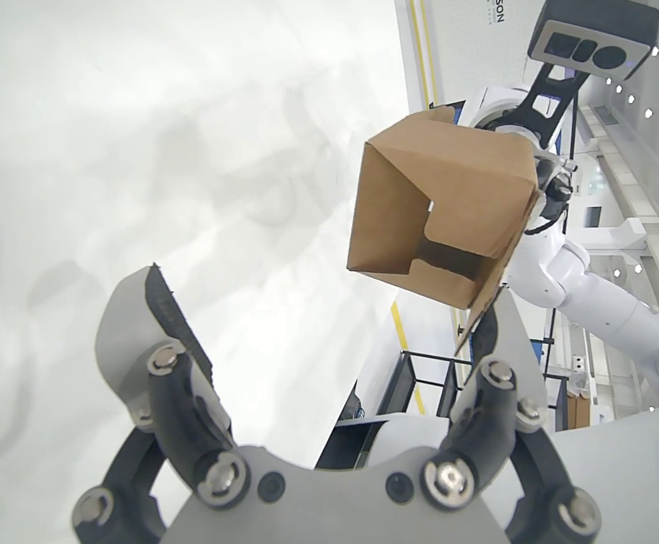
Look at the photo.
How far back from the lens is pixel x=232, y=105?
Options: 14 cm | 25 cm
Answer:
25 cm
Tell me how far into the scene pixel x=451, y=63 sits, measured from the camera.
Options: 247 cm | 433 cm
Answer:
247 cm
How much extra distance from the camera does pixel x=434, y=364 have compared with pixel x=187, y=10?
Options: 121 cm | 59 cm | 29 cm | 248 cm
Answer:
248 cm
Estimate the camera's range to pixel x=419, y=393.
Options: 1222 cm | 262 cm | 566 cm | 122 cm
Answer:
262 cm
Estimate the distance from the camera to pixel x=63, y=207.
Options: 16 cm | 9 cm
Answer:
16 cm
